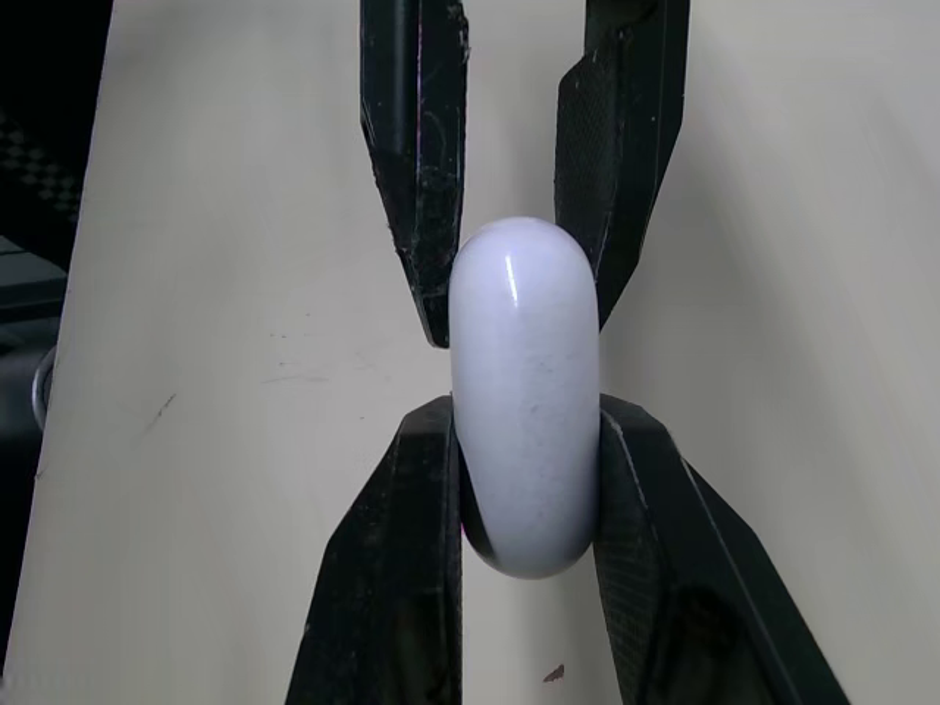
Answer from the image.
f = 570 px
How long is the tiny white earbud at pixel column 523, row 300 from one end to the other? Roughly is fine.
Approx. 0.05 metres.

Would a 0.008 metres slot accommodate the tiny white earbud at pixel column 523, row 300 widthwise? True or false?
False.

